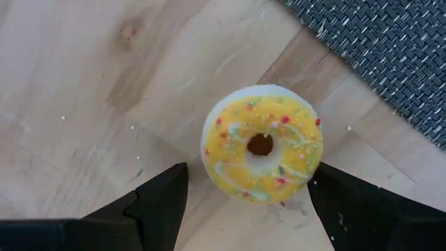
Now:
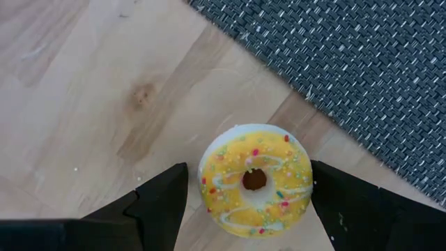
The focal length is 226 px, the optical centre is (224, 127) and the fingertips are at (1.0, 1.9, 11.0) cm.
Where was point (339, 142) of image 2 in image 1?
[350, 87]
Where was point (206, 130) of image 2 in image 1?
[203, 73]
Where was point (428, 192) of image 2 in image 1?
[439, 142]
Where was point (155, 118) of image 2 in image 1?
[146, 60]
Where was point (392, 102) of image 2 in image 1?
[415, 40]
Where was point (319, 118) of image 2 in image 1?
[331, 59]
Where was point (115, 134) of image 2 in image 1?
[102, 79]
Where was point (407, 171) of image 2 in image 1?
[420, 119]
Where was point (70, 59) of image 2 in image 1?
out of view
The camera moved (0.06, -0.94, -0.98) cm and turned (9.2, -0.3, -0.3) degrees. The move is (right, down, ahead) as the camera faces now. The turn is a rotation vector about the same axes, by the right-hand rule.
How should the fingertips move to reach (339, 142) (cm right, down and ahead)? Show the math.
Match in image 1: (350, 87)
Lens distortion: small
Corrected for the turn = (350, 87) rotated by (-9.2, 0.3, 0.3) degrees = (350, 124)
Parallax in y = 124 − 142 = -18 px
Pixels from centre = 124 − 127 = -3 px
Depth = (focal length × move down − pixels from centre × move ahead) / parallax = (226 × (-0.94) − (-3) × (-0.98)) / (-18) = (-212.44 − 2.94) / (-18) = -215.38 / (-18) = 12.0 cm
Right of the camera = (x − centre x) × depth / focal length = (339 − 224) × 12.0 / 226 = 6.1 cm
Down from the camera = (y − centre y) × depth / focal length = (142 − 127) × 12.0 / 226 = 0.8 cm
Offset = (right, down, depth) − fingertips = (6.1, 0.8, 12.0) − (1.0, 1.9, 11.0) = (5.1, -1.1, 1.0) cm
Between the fingers? no
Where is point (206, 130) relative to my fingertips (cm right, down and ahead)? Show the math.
Match in image 1: (203, 73)
Lens distortion: small
Corrected for the turn = (203, 73) rotated by (-9.2, 0.3, 0.3) degrees = (205, 110)
Parallax in y = 110 − 130 = -20 px
Pixels from centre = 110 − 127 = -17 px
Depth = (focal length × move down − pixels from centre × move ahead) / parallax = (226 × (-0.94) − (-17) × (-0.98)) / (-20) = (-212.44 − 16.66) / (-20) = -229.1 / (-20) = 11.5 cm
Right of the camera = (x − centre x) × depth / focal length = (206 − 224) × 11.5 / 226 = -0.9 cm
Down from the camera = (y − centre y) × depth / focal length = (130 − 127) × 11.5 / 226 = 0.2 cm
Offset = (right, down, depth) − fingertips = (-0.9, 0.2, 11.5) − (1.0, 1.9, 11.0) = (-1.9, -1.7, 0.5) cm
Between the fingers? maybe
